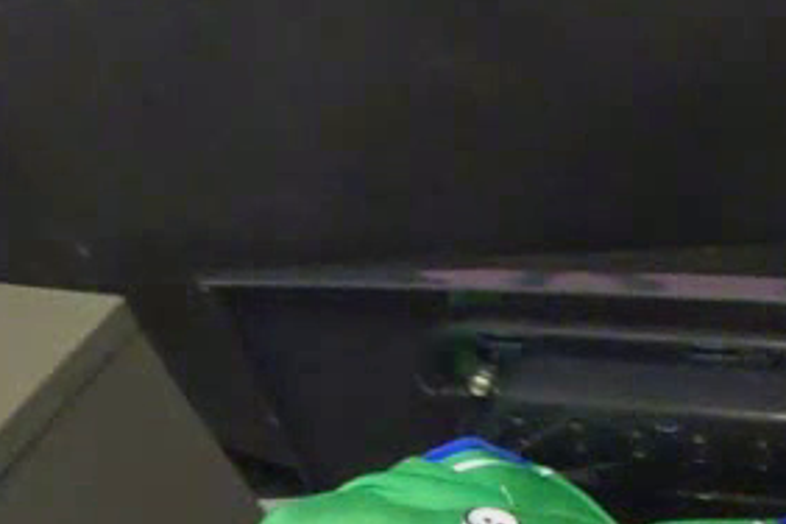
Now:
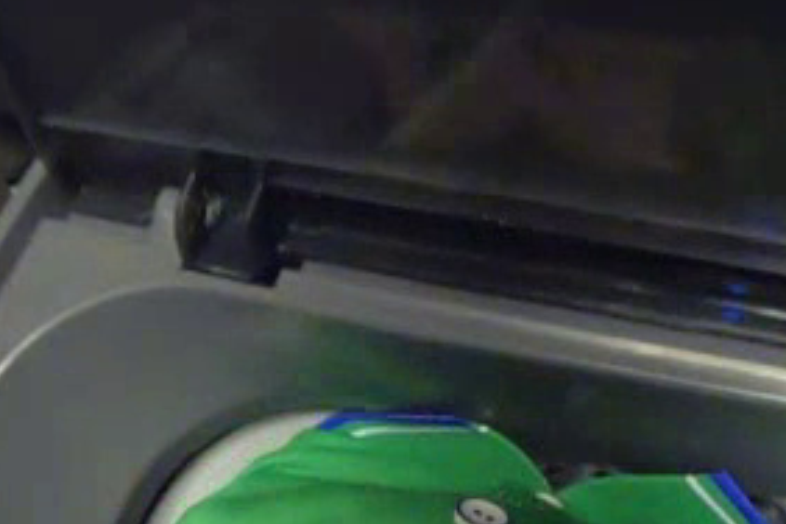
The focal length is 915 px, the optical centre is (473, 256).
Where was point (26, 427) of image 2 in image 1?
out of view
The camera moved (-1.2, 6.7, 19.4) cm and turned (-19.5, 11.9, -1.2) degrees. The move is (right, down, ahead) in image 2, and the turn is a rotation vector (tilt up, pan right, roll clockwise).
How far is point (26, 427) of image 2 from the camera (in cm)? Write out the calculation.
In image 1: out of view, so can't triangulate
Depth ≈ 21.9 cm
